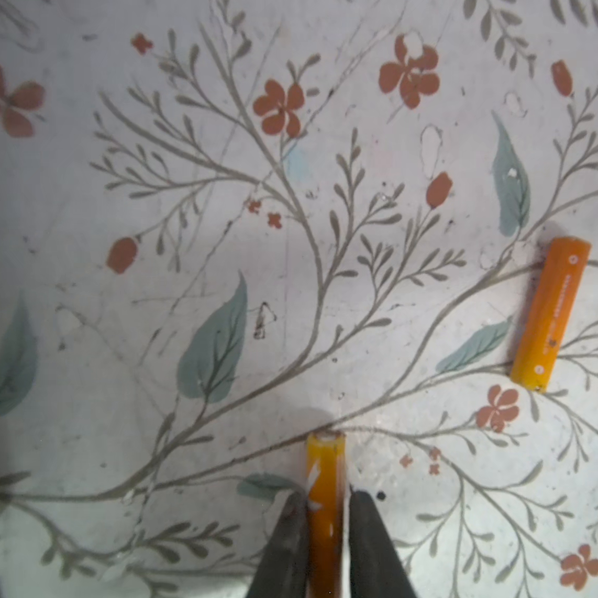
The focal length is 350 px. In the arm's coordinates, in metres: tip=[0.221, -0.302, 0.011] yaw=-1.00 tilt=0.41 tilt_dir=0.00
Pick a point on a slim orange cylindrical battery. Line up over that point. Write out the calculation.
Slim orange cylindrical battery: at (325, 443)
Spot straight below the gripper: (318, 493)
Error right in the picture ≈ 0.000 m
Error up in the picture ≈ 0.018 m
Picture right, in the arm's axes = (cos(yaw), sin(yaw)) = (cos(-1.00), sin(-1.00)) = (0.540, -0.841)
Picture up, in the arm's axes = (-sin(yaw), cos(yaw)) = (0.841, 0.540)
Move = error right × picture right + error up × picture up = 0.000 × (0.540, -0.841) + 0.018 × (0.841, 0.540) = (0.015, 0.010) m
Target = tip + move = (0.221, -0.302) + (0.015, 0.010) = (0.236, -0.292) m
Distance to move = √(0.015² + 0.010²) = 0.018 m
Lined up to begin with (within 0.02 m)? 0.018 < 0.02, so yes
